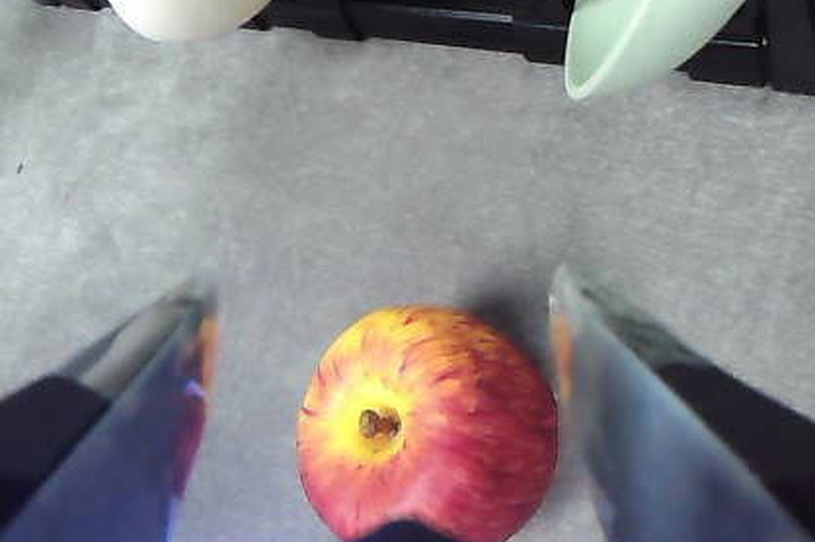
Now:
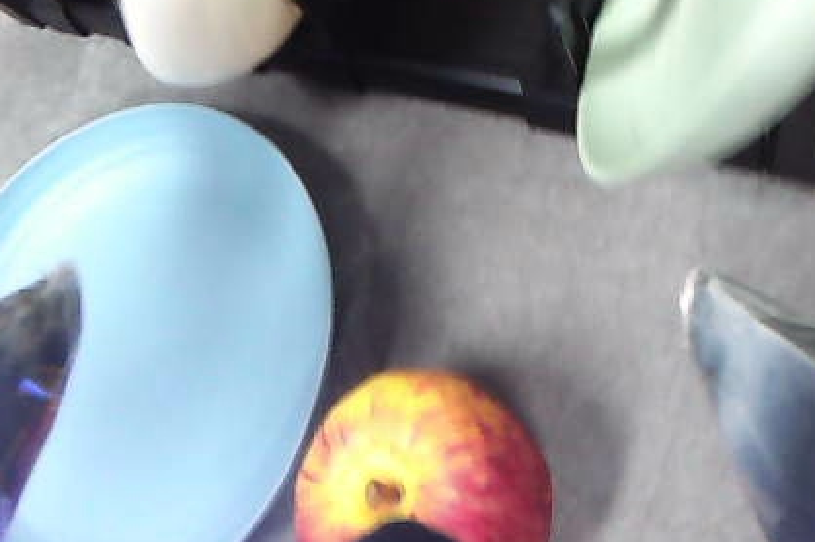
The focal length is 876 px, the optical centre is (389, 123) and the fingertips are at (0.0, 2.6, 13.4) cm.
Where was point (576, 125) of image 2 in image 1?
[565, 51]
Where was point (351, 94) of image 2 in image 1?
[352, 43]
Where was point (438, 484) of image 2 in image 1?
[428, 410]
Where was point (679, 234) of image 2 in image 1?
[680, 155]
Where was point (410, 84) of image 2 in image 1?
[407, 28]
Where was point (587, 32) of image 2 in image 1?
out of view
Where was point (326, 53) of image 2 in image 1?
[323, 4]
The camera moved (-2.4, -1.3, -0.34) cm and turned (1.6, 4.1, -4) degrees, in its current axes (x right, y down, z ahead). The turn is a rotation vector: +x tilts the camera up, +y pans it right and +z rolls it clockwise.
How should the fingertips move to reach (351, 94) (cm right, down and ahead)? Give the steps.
Match in image 1: (352, 43)
Lens distortion: small
With the camera's turn undone = (352, 43) rotated by (-1.6, -4.1, 4) degrees = (294, 63)
Shift in x = 294 − 351 = -57 px
Pixels from centre = 294 − 389 = -95 px
Depth = (focal length × move right − pixels from centre × move ahead) / shift = (876 × (-2.4) − (-95) × (-0.34)) / (-57) = (-2102.4 − 32.3) / (-57) = -2134.7 / (-57) = 37.5 cm
Right of the camera = (x − centre x) × depth / focal length = (351 − 389) × 37.5 / 876 = -1.6 cm
Down from the camera = (y − centre y) × depth / focal length = (94 − 123) × 37.5 / 876 = -1.2 cm
From the fingertips = (right, down, depth) − fingertips = (-1.6, -1.2, 37.5) − (0.0, 2.6, 13.4) = (-1.6, -3.8, 24.1) cm
Between the fingers? no
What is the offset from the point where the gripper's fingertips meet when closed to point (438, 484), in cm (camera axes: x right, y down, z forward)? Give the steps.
Match in image 1: (428, 410)
Lens distortion: small
With the camera's turn undone = (428, 410) rotated by (-1.6, -4.1, 4) degrees = (344, 437)
Shift in x = 344 − 438 = -94 px
Pixels from centre = 344 − 389 = -45 px
Depth = (focal length × move right − pixels from centre × move ahead) / shift = (876 × (-2.4) − (-45) × (-0.34)) / (-94) = (-2102.4 − 15.3) / (-94) = -2117.7 / (-94) = 22.5 cm
Right of the camera = (x − centre x) × depth / focal length = (438 − 389) × 22.5 / 876 = 1.3 cm
Down from the camera = (y − centre y) × depth / focal length = (484 − 123) × 22.5 / 876 = 9.3 cm
From the fingertips = (right, down, depth) − fingertips = (1.3, 9.3, 22.5) − (0.0, 2.6, 13.4) = (1.3, 6.7, 9.1) cm
Between the fingers? no
